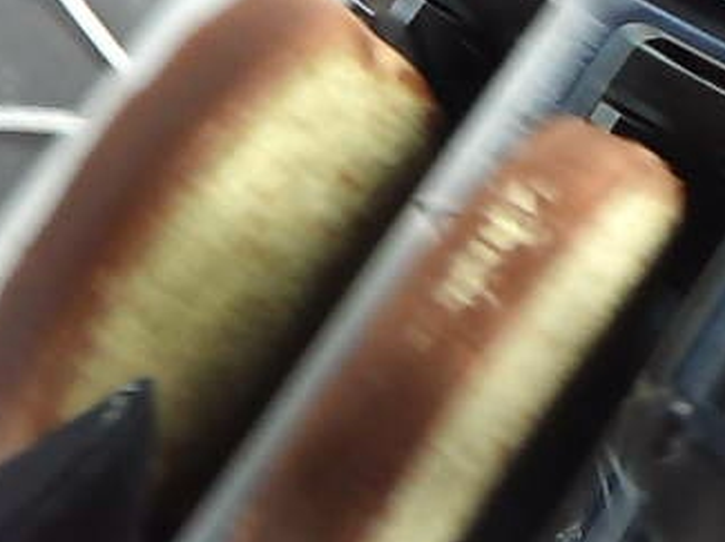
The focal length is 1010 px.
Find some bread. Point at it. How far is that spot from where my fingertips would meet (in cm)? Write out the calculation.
Where the fingertips would meet: pixel (392, 411), depth: about 13.3 cm
Bread: pixel (373, 489), depth: about 13.9 cm
Ahead = object depth - fingertip depth = 13.9 - 13.3 = 0.6 cm
Right of the fingertips: about -0.3 cm
Down from the fingertips: about 1.2 cm
Total distance = sqrt(ahead^2 + right^2 + down^2) = sqrt(0.6^2 + (-0.3)^2 + 1.2^2) = 1.4 cm
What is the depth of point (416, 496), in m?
0.139
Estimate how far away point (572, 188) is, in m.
0.151
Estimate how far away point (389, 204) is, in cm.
20.5
